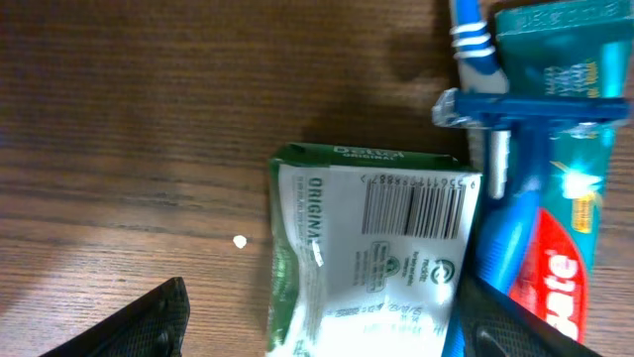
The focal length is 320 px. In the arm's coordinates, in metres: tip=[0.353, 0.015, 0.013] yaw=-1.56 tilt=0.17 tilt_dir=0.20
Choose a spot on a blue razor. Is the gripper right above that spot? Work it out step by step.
Blue razor: pixel (536, 117)
Spot straight below the gripper: (313, 295)
Offset right in the image ≈ 0.056 m
Offset up in the image ≈ 0.052 m
Image right, in the arm's axes = (cos(yaw), sin(yaw)) = (cos(-1.56), sin(-1.56)) = (0.011, -1.000)
Image up, in the arm's axes = (-sin(yaw), cos(yaw)) = (1.000, 0.011)
Move = offset right × image right + offset up × image up = 0.056 × (0.011, -1.000) + 0.052 × (1.000, 0.011) = (0.053, -0.055) m
New position = tip + move = (0.353, 0.015) + (0.053, -0.055) = (0.406, -0.040) m
Distance to move = √(0.053² + (-0.055)²) = 0.076 m
Lined up (within 0.02 m)? 0.076 ≥ 0.02, so no
